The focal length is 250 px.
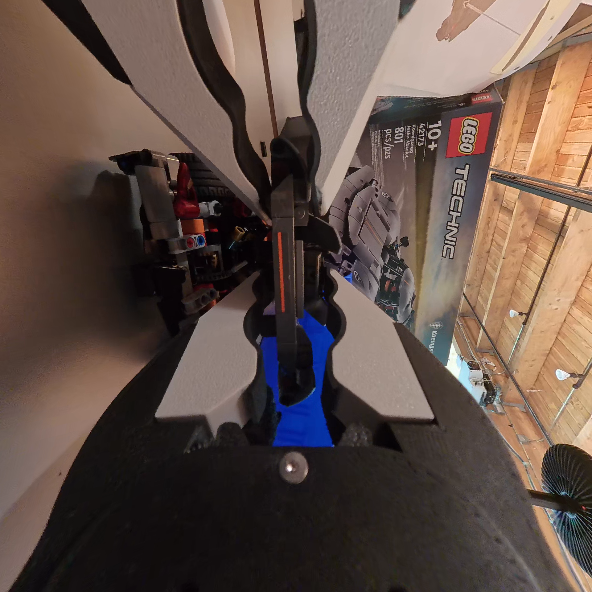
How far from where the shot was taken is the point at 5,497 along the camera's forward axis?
0.094 meters

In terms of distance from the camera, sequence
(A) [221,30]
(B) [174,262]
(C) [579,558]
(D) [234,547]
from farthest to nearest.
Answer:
(C) [579,558] > (B) [174,262] > (A) [221,30] > (D) [234,547]

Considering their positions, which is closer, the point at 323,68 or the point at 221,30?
the point at 323,68

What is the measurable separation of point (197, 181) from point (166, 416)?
12.2cm

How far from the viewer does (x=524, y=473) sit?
317.9 centimetres

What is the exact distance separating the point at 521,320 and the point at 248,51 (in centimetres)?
527.1

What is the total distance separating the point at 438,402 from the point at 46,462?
0.509 feet

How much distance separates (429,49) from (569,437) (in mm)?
4664

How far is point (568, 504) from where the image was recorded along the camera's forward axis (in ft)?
2.967

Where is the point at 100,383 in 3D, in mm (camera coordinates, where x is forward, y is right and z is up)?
(126, -99, -44)

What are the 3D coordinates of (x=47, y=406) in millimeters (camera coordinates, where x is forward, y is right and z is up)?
(105, -106, -47)

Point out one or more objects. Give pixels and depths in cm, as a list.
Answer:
- partly built car chassis (179, 230): 12.9 cm
- panel (283, 272): 9.4 cm

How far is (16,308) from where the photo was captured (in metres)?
0.096

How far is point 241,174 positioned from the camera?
0.084 meters

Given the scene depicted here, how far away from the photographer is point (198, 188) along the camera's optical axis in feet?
0.453

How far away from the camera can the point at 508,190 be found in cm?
445.0

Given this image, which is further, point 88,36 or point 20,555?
point 20,555

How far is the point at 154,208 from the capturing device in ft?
0.386
